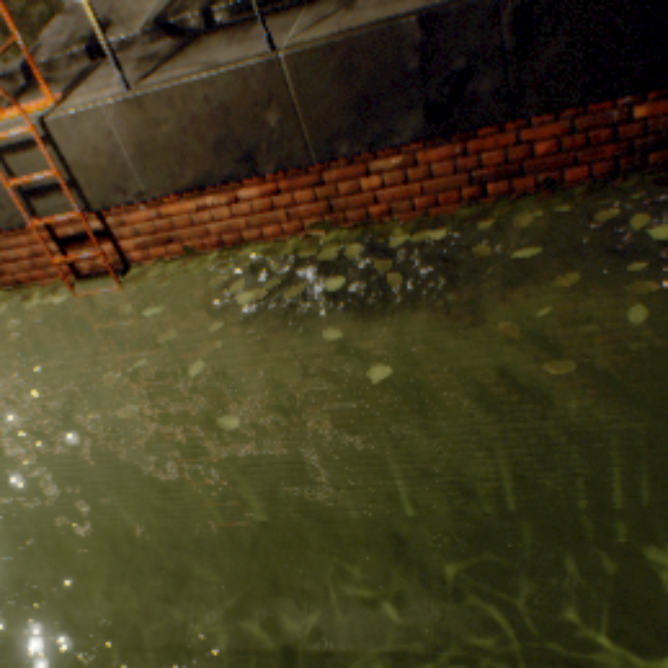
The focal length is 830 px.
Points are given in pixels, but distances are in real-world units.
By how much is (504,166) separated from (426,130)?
0.54 m

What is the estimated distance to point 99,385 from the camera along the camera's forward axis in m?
7.41

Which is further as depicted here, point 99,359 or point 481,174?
point 99,359

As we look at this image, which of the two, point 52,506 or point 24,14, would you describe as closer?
point 24,14

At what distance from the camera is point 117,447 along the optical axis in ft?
25.9

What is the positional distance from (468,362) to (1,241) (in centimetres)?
372

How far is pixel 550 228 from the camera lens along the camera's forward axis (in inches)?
223

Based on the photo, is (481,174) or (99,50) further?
(99,50)

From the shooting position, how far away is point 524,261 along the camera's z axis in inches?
231

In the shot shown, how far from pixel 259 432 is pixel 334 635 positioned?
209cm

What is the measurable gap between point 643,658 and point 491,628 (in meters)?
1.28

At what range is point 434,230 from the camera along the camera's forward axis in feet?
19.2

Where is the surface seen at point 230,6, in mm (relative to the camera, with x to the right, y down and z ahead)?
(-701, -2065, 6043)

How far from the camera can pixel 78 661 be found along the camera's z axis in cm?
826

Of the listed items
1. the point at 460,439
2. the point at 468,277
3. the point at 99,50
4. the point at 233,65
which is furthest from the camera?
the point at 460,439

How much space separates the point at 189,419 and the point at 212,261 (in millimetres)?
1839

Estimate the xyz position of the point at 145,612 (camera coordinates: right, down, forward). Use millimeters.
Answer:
(-2016, 2977, 8310)

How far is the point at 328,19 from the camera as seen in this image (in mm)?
5457

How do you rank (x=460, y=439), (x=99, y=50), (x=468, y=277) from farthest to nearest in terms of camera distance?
1. (x=460, y=439)
2. (x=99, y=50)
3. (x=468, y=277)

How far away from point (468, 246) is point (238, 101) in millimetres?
1745

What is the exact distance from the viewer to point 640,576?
6.89 m

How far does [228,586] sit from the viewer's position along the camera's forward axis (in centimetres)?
814

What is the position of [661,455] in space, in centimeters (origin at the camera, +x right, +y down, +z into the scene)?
(261, 102, 667)
